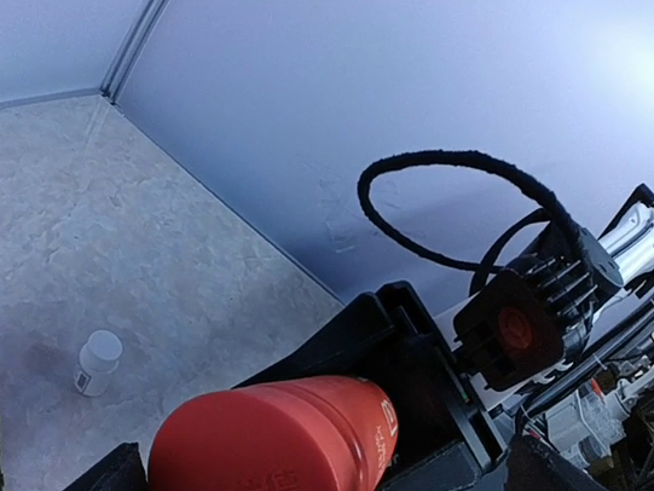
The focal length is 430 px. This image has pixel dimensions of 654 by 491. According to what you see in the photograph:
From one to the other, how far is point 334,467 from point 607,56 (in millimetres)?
687

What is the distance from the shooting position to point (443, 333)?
190 millimetres

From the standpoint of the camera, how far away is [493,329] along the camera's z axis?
13.8 centimetres

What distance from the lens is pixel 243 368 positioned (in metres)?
0.45

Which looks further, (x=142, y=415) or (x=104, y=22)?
(x=104, y=22)

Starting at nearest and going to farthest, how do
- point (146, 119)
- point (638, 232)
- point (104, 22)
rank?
point (638, 232)
point (104, 22)
point (146, 119)

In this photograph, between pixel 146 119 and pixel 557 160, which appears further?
pixel 146 119

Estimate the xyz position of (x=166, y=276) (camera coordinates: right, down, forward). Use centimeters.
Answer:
(-18.7, 3.5, 47.4)

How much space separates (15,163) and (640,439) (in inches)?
174.91

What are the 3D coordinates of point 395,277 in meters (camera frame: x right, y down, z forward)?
(0.118, 0.055, 0.724)

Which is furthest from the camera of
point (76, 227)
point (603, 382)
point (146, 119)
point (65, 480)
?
point (603, 382)

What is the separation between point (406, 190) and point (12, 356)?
578 millimetres

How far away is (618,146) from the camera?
0.55 meters

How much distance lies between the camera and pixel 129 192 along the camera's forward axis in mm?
537

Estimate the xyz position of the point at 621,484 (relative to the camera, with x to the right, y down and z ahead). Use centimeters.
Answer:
(237.8, 188.9, 246.9)

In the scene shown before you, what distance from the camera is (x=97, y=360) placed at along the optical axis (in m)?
0.29

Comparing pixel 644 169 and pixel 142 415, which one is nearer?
pixel 142 415

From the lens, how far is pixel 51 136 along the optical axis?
50.4cm

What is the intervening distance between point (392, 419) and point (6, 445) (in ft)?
0.94

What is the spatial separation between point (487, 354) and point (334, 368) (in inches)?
2.39

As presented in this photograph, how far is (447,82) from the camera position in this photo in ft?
1.95

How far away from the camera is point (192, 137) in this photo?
0.74 meters

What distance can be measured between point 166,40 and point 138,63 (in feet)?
0.26
